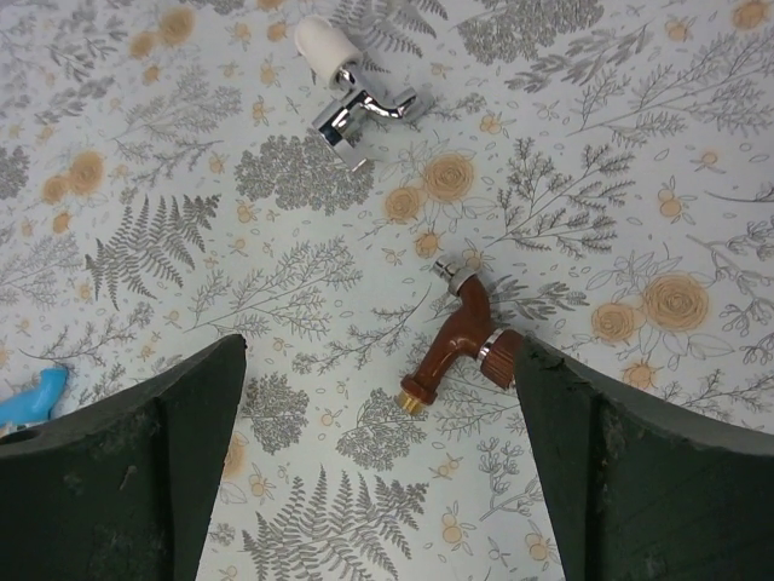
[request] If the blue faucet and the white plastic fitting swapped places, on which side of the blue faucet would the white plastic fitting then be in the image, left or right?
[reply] left
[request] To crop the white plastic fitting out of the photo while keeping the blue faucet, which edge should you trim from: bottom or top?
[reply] top
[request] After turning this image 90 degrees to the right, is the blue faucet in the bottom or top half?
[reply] top
